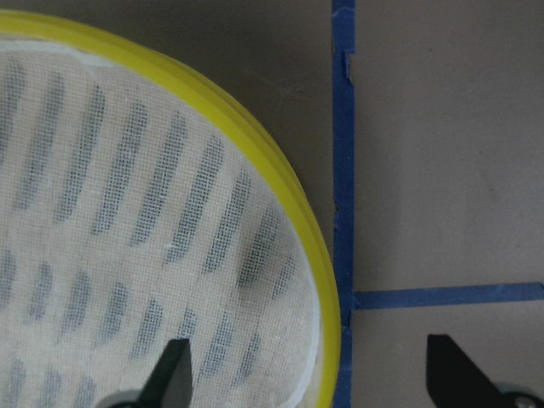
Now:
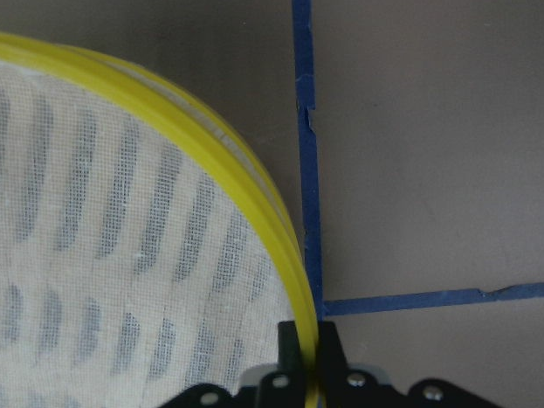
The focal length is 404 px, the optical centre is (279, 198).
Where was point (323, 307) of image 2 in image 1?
[353, 298]
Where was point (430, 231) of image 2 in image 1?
[488, 211]
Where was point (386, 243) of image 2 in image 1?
[433, 224]
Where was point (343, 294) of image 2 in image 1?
[378, 285]
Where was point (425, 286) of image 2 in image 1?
[478, 277]
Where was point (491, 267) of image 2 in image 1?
out of view
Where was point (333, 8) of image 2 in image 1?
out of view
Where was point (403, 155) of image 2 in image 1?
[462, 116]
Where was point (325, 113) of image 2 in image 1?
[367, 58]
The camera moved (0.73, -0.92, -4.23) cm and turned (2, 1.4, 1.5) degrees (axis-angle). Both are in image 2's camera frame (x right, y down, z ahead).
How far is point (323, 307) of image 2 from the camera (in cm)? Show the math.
In image 1: (353, 298)
Lens distortion: small
With the camera's turn undone = (353, 298) rotated by (-2, -1.4, -1.5) degrees = (346, 311)
Parallax in x = 346 − 323 = 23 px
Pixels from centre = 346 − 279 = 67 px
Depth = (focal length × move right − pixels from centre × move ahead) ÷ parallax = (404 × 0.73 − 67 × (-4.23)) ÷ 23 = (294.92 − (-283.41)) ÷ 23 = 578.33 ÷ 23 = 25.1 cm
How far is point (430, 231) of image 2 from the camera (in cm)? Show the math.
In image 1: (488, 211)
Lens distortion: small
With the camera's turn undone = (488, 211) rotated by (-2, -1.4, -1.5) degrees = (476, 220)
Parallax in x = 476 − 430 = 46 px
Pixels from centre = 476 − 279 = 197 px
Depth = (focal length × move right − pixels from centre × move ahead) ÷ parallax = (404 × 0.73 − 197 × (-4.23)) ÷ 46 = (294.92 − (-833.31)) ÷ 46 = 1128.23 ÷ 46 = 24.5 cm
